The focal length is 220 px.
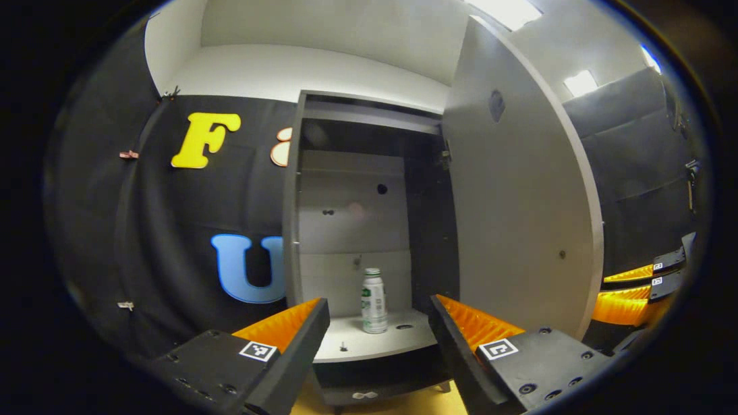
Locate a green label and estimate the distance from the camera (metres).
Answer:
[373,300], 0.486 metres

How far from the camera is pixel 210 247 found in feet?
2.065

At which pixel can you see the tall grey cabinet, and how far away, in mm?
(357, 222), 671 mm

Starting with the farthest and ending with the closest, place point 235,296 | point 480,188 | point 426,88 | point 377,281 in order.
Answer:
point 426,88, point 235,296, point 377,281, point 480,188

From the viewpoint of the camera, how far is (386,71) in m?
1.489

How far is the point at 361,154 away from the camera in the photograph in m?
0.712

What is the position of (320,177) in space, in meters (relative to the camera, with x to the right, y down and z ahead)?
(-0.153, -0.105, 0.663)

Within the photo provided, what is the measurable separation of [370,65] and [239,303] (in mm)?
1999

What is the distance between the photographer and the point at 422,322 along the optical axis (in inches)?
20.19

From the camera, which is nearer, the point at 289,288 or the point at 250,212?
the point at 289,288

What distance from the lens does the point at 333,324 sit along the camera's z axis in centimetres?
53.4

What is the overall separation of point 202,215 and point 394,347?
0.787 meters

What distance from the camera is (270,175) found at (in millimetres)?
798

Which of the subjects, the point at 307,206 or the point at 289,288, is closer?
the point at 289,288

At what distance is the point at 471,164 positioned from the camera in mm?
395

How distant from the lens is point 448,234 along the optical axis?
49.3 centimetres

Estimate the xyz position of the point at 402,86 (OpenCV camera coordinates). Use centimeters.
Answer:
(27.1, -113.7, 151.0)

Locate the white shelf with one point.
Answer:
(363,343)

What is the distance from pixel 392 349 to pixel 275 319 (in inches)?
15.04

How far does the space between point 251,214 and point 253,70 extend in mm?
1104
